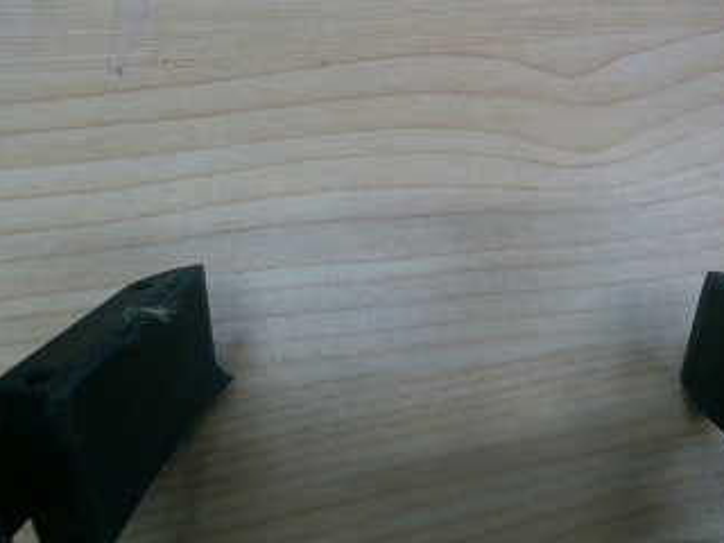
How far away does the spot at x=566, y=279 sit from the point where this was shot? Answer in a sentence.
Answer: The spot at x=566, y=279 sits about 10.2 cm away.
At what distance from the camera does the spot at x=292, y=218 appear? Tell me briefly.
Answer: 11.3 cm or so.
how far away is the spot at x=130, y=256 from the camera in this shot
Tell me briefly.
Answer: Somewhere near 11.2 cm.
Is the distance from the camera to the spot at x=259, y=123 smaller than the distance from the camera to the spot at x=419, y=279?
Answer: No.
